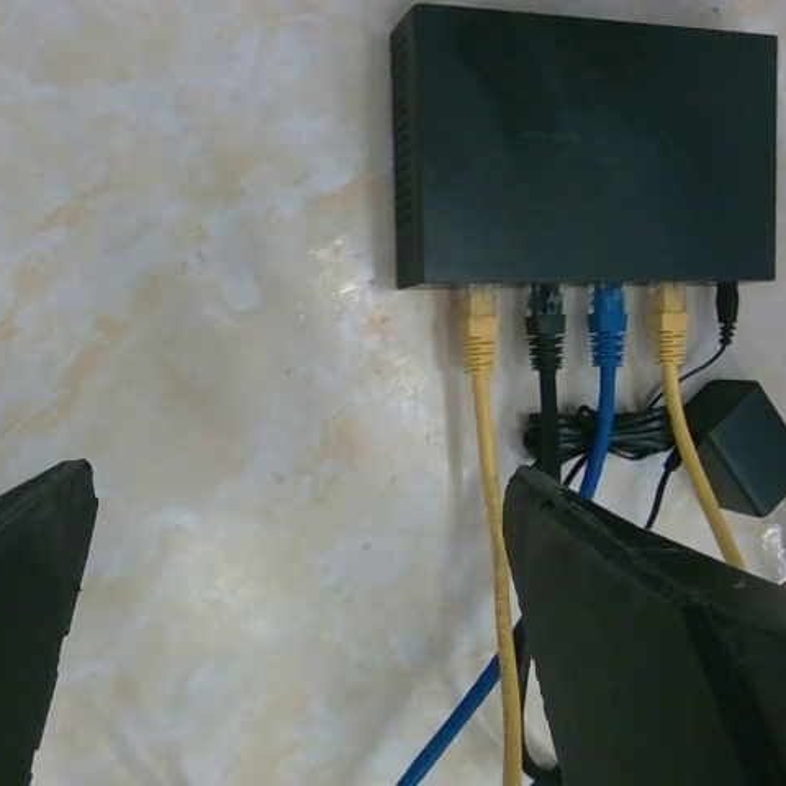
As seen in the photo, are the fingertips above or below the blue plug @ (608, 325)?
In the photo, the fingertips are below the blue plug @ (608, 325).
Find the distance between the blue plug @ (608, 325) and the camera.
About 0.283 m from the camera.
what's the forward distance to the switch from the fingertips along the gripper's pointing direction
0.162 m from the fingertips.
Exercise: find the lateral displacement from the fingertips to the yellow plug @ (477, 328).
It comes to 0.070 m to the right.
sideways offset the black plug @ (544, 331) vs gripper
My estimate is 0.099 m to the right.
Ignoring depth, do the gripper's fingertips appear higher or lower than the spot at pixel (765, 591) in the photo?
In the photo, the gripper's fingertips appear higher than the spot at pixel (765, 591).
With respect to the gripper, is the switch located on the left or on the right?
Easy: right.
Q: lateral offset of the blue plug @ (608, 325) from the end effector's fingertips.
Best guess: 0.127 m to the right.
